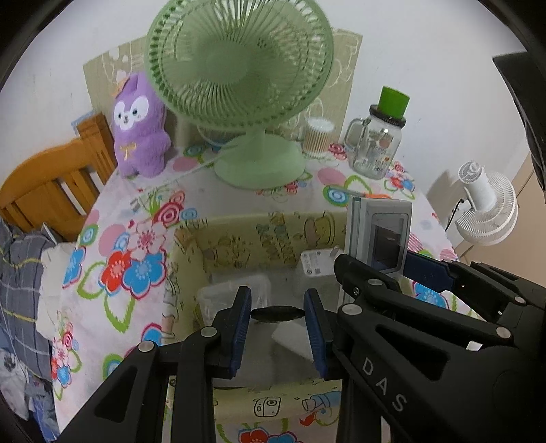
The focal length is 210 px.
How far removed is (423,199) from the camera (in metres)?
0.369

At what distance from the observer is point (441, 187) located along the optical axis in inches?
24.28

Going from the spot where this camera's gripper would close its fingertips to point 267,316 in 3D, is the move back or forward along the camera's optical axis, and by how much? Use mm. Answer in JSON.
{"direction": "back", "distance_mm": 20}

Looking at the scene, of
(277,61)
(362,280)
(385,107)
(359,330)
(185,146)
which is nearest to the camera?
(359,330)

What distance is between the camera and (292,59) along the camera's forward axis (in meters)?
0.148

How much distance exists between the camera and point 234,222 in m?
0.178

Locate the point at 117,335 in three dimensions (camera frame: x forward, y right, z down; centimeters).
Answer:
(18.8, -19.9, 12.3)

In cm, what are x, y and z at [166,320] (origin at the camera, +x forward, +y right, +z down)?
(12.3, -7.5, 5.7)

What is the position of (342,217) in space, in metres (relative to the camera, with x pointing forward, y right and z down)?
(0.191, 0.064, -0.020)

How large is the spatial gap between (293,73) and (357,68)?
28.8 centimetres

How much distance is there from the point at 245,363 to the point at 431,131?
700 millimetres

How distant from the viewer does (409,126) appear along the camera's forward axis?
42.2 cm

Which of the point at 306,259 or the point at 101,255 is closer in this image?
the point at 306,259

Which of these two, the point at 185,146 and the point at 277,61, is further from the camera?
the point at 185,146

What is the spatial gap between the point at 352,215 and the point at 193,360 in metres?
0.108

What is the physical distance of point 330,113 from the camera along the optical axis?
403 mm

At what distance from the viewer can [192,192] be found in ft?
1.093

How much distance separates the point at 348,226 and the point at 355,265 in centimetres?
2.6

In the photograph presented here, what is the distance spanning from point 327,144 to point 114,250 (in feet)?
1.436

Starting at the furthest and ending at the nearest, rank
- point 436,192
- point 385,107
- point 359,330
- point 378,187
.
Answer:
1. point 436,192
2. point 378,187
3. point 385,107
4. point 359,330

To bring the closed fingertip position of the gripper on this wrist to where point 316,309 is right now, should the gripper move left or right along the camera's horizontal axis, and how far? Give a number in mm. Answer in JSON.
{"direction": "right", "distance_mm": 18}

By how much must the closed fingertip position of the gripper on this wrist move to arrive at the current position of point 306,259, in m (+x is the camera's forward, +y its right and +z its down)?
(0.065, 0.029, -0.015)

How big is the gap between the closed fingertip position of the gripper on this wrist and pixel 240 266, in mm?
104

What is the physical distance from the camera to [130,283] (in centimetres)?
23.2

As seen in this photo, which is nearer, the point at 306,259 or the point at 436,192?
the point at 306,259

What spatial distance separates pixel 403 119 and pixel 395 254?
315 millimetres

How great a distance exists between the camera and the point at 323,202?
33.4 cm
